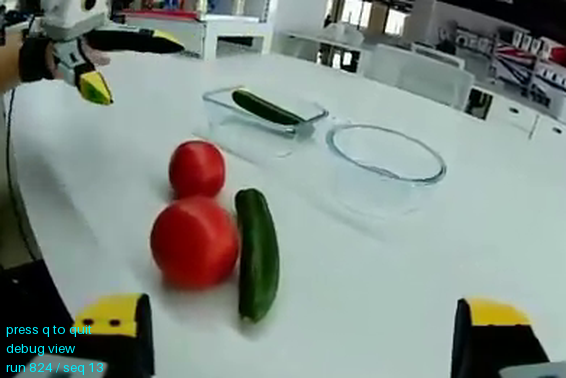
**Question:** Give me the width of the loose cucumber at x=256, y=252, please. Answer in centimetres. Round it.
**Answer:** 3

